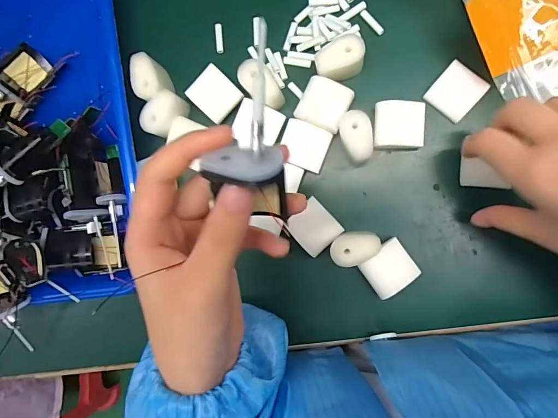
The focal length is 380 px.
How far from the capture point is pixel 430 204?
30.0 centimetres

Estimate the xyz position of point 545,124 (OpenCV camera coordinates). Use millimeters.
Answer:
(144, -46, 208)

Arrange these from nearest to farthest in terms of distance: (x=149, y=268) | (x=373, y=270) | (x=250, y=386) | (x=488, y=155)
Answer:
(x=149, y=268) < (x=250, y=386) < (x=488, y=155) < (x=373, y=270)

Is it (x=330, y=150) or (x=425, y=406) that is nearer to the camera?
(x=425, y=406)

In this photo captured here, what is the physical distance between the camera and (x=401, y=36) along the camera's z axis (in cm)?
29.4

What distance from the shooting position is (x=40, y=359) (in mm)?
367

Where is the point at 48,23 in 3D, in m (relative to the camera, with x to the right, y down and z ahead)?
(-0.205, -0.165, 0.341)

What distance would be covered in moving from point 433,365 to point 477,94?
0.194 m

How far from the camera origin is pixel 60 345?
1.284ft

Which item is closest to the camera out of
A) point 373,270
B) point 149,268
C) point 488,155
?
point 149,268

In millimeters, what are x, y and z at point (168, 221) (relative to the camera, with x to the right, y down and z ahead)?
(-53, 6, 185)

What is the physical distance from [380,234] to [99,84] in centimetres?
26.6

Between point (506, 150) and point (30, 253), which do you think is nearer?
point (506, 150)

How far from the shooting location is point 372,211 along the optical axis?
0.307 meters

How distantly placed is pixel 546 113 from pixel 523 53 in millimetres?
68

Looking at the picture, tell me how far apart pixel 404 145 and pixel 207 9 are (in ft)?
0.651

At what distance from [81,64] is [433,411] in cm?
36.4

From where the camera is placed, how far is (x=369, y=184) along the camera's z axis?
1.005ft

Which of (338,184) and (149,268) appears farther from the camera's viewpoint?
(338,184)

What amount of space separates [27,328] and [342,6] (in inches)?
15.18

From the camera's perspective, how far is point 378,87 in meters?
0.303

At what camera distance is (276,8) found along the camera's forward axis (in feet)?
1.029

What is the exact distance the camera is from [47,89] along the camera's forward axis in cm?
33.8
